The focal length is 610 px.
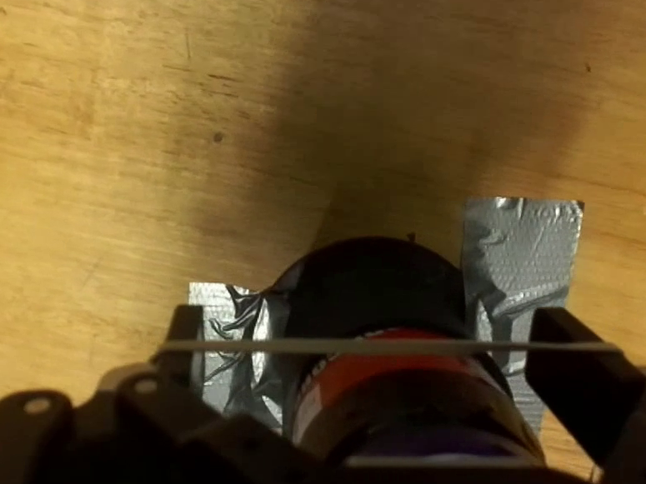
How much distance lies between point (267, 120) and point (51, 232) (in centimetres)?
10.6

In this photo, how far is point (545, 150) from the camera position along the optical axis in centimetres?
26.3

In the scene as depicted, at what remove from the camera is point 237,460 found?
86 millimetres

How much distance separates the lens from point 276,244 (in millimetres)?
265

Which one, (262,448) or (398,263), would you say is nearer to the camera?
(262,448)

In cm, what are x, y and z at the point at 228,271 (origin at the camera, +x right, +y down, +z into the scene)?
(-4.2, 1.3, 26.7)

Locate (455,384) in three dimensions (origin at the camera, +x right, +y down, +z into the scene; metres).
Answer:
(0.037, 0.040, 0.179)

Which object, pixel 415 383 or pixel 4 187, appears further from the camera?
pixel 4 187

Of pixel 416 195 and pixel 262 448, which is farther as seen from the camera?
pixel 416 195

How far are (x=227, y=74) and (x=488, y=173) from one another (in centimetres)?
11.5

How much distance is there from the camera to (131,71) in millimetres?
242

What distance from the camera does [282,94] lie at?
249 mm

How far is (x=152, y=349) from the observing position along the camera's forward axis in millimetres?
273

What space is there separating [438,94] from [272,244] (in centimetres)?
9.2

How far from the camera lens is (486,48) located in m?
0.251

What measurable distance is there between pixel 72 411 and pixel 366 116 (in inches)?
7.12

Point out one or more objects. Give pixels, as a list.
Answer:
- rubber band [383,346]

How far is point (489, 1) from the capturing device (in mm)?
246
